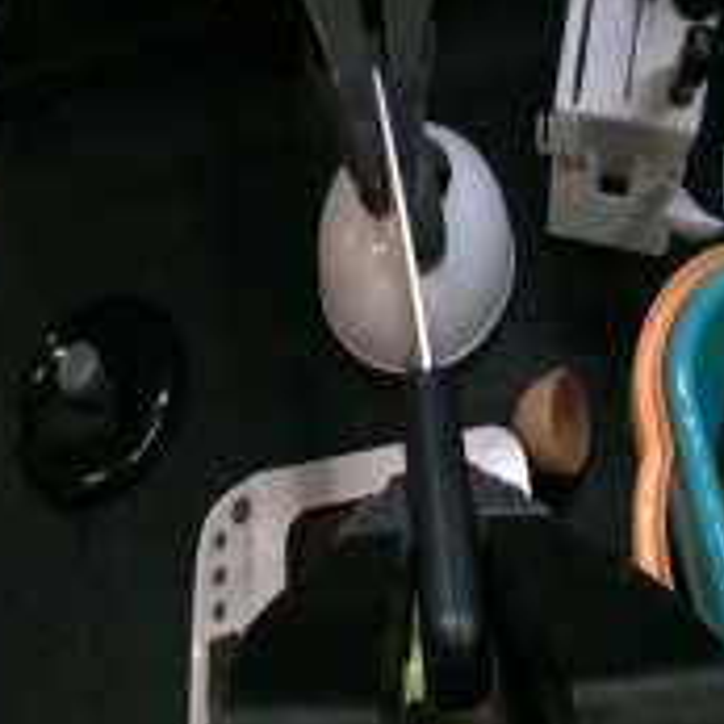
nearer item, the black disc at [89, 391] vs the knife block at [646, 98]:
the knife block
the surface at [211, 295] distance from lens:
47.5 centimetres
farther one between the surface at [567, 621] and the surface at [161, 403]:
the surface at [161, 403]
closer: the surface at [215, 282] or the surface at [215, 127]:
the surface at [215, 282]
